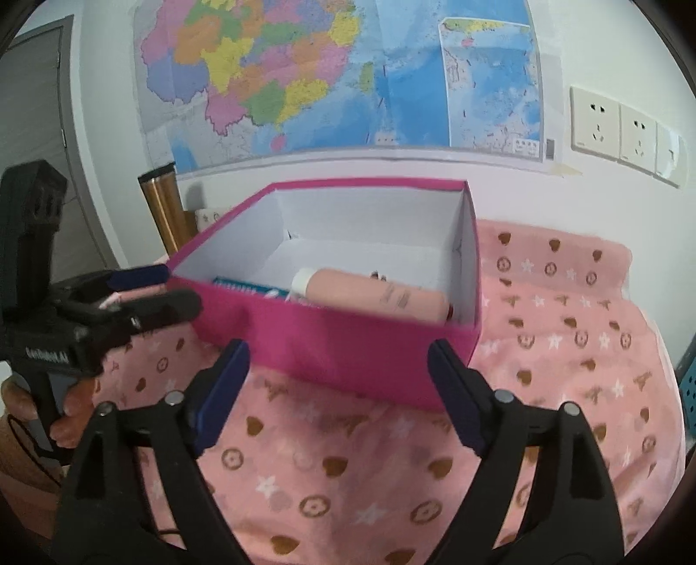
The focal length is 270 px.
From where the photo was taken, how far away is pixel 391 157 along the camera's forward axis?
34.7cm

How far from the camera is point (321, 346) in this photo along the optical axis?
7.19 inches

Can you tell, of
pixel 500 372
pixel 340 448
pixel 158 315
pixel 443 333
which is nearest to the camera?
pixel 158 315

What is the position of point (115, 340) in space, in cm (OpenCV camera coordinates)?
(-9.7, 3.0, 8.5)

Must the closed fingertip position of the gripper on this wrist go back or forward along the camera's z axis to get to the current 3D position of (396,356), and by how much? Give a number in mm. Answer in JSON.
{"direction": "forward", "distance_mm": 30}

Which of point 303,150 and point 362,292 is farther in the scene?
point 303,150

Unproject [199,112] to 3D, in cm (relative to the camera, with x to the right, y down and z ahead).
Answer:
(-28.8, -33.8, 43.3)

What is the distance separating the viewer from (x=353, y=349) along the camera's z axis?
17.1 centimetres

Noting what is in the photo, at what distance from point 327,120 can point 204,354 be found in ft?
1.176

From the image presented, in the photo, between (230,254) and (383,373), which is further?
(230,254)

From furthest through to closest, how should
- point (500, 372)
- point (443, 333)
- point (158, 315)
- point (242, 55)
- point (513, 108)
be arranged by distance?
point (242, 55) > point (513, 108) > point (500, 372) > point (443, 333) > point (158, 315)

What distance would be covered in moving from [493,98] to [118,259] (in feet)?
5.366

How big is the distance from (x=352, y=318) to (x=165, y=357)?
26.1 centimetres

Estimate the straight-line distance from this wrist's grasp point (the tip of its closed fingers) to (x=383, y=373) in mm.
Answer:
66

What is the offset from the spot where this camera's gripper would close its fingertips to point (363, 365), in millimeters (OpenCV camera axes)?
(18, 28, 50)

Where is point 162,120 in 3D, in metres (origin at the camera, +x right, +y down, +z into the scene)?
(-0.443, -0.389, 0.488)

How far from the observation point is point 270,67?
1.076 feet

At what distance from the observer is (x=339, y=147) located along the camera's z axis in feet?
1.219

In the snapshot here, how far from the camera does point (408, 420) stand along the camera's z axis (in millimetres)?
184

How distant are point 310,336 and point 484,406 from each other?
13.2 centimetres

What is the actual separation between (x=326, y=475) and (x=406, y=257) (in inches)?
11.23

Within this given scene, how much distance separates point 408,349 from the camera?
0.495ft

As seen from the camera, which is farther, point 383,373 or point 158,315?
point 383,373

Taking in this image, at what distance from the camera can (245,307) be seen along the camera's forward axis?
0.628 feet

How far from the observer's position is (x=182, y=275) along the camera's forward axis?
0.873ft

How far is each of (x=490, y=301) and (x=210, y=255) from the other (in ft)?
1.121

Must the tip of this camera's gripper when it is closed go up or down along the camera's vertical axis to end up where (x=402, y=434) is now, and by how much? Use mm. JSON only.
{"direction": "down", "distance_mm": 88}
